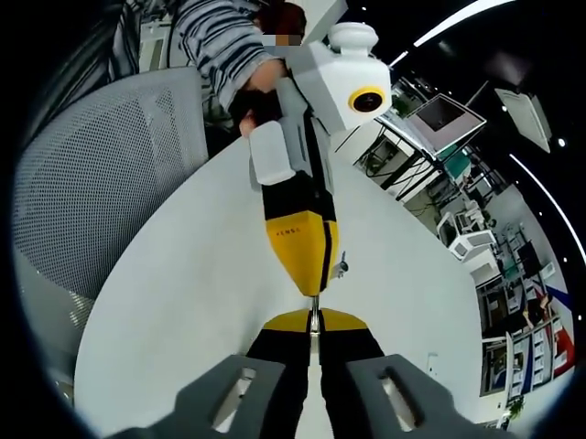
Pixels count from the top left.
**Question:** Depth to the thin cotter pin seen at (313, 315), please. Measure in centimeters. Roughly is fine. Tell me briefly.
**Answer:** Looks like 11 centimeters.

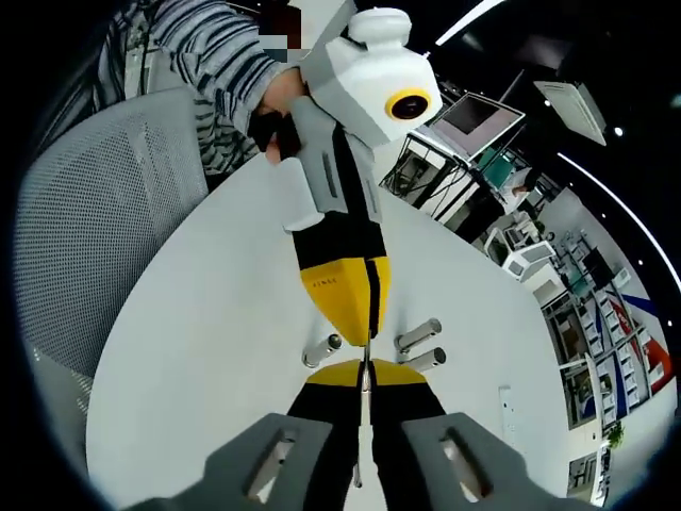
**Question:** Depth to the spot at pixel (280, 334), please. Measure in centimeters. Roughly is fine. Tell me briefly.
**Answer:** Looks like 21 centimeters.

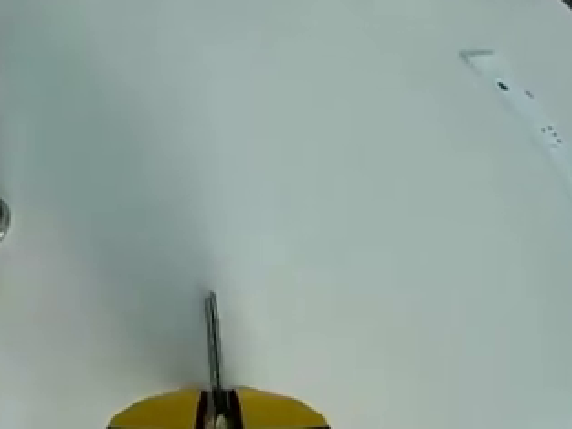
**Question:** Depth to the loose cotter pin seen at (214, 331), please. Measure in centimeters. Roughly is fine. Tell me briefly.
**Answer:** Looks like 13 centimeters.

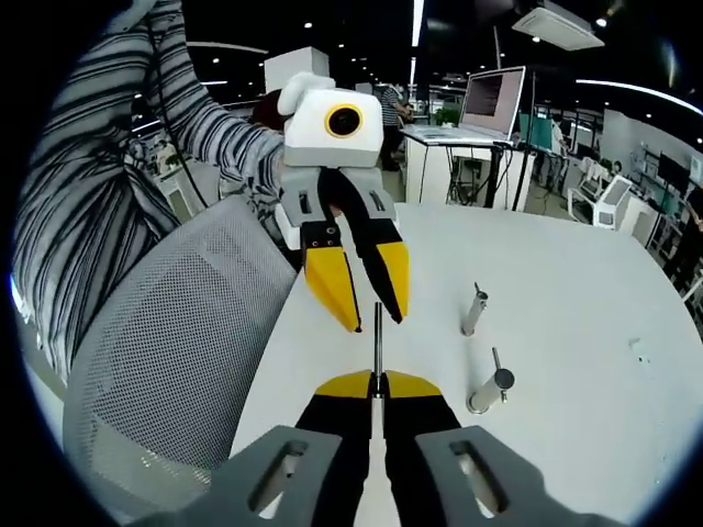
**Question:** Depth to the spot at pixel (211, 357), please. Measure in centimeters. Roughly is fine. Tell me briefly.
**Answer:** Looks like 21 centimeters.

